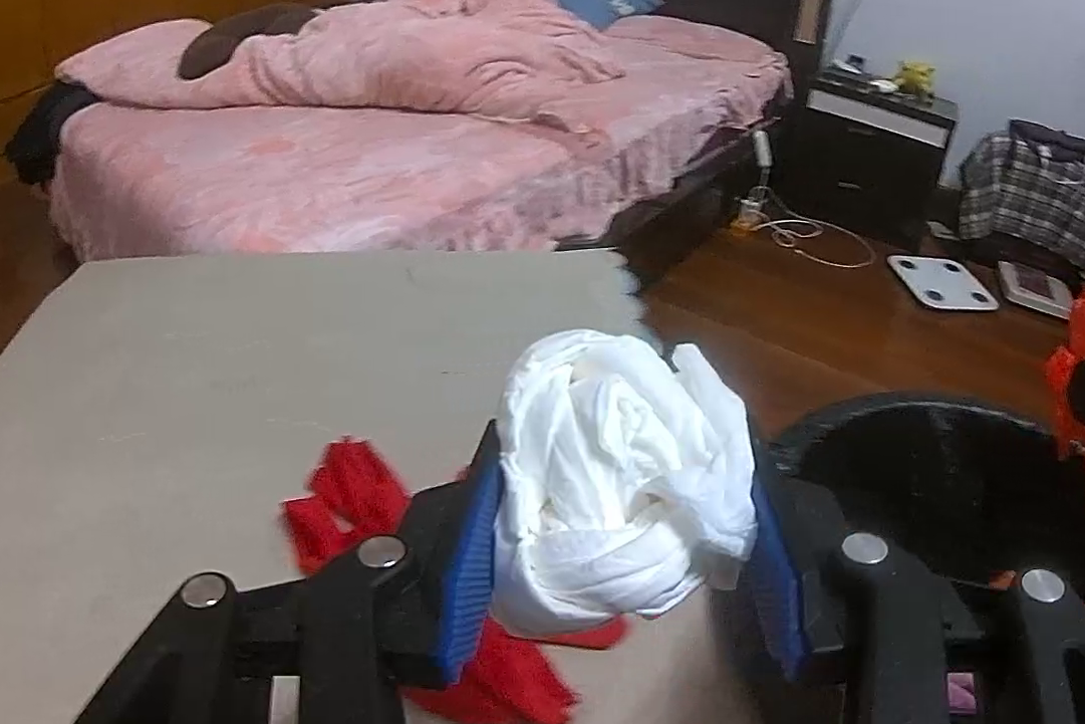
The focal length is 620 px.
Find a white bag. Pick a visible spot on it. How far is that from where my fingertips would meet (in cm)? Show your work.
Where the fingertips would meet: at (619, 435), depth ~ 13.1 cm
White bag: at (628, 458), depth ~ 10.1 cm
Ahead = object depth - fingertip depth = 10.1 - 13.1 = -3.0 cm
Right of the fingertips ~ 0.2 cm
Down from the fingertips ~ -0.4 cm
Total distance = sqrt(ahead**2 + right**2 + down**2) = sqrt((-3.0)**2 + 0.2**2 + (-0.4)**2) = 3.0 cm
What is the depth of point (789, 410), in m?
1.177
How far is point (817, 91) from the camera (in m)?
1.831
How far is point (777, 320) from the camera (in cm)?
145.3
